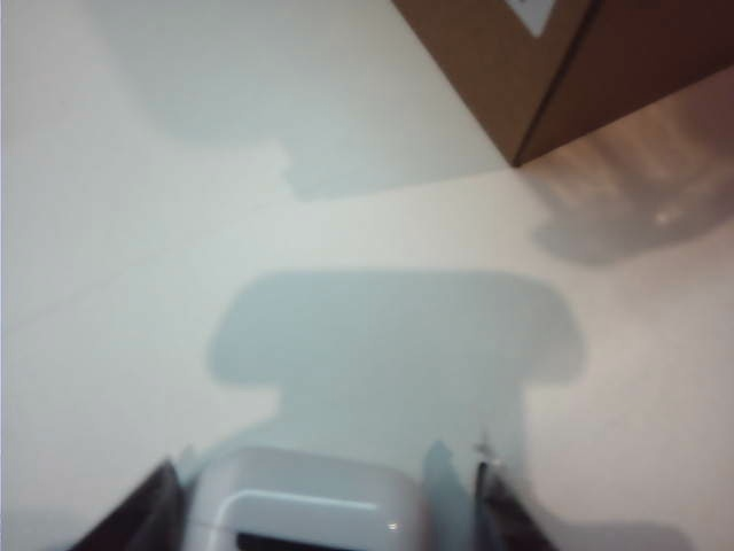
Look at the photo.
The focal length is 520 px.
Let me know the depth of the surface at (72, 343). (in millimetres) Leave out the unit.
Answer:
114
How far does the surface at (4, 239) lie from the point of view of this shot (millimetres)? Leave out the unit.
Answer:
121
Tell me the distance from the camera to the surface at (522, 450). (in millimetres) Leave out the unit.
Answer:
112
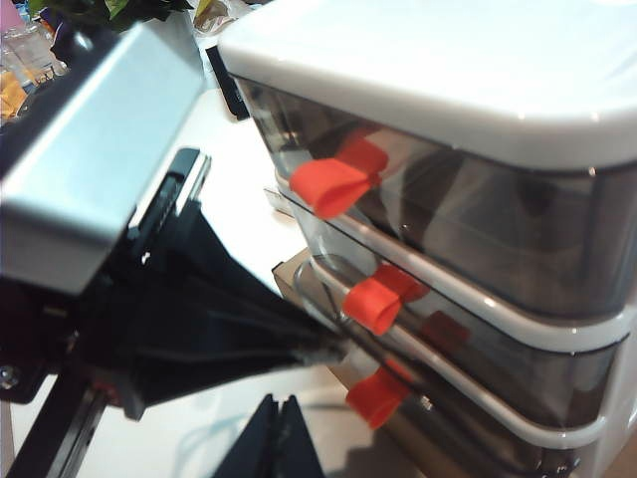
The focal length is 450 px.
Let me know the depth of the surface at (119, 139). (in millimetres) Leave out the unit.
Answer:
100
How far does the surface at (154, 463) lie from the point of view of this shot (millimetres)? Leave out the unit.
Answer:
317
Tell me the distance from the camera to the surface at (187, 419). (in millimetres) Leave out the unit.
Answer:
335
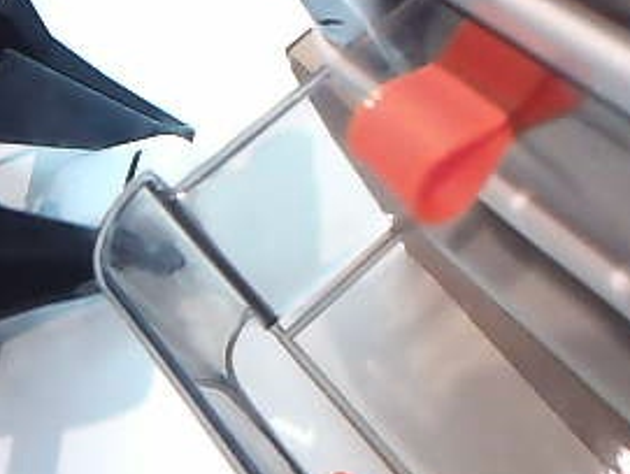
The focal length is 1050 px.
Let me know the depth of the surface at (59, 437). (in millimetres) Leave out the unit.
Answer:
356
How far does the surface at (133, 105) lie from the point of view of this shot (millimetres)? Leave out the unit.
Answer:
395
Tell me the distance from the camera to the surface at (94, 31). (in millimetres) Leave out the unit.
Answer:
486
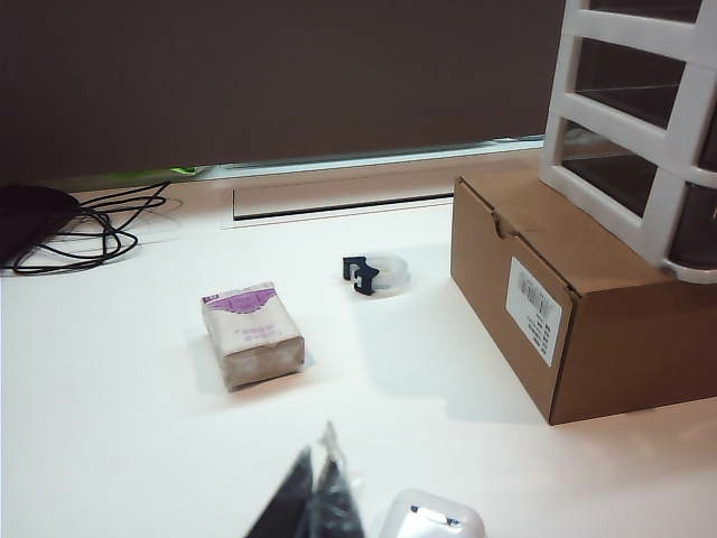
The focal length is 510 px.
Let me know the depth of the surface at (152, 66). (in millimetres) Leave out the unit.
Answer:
562
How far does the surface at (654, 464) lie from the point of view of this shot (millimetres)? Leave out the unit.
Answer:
277
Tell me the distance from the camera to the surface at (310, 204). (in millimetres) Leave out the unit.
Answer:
584
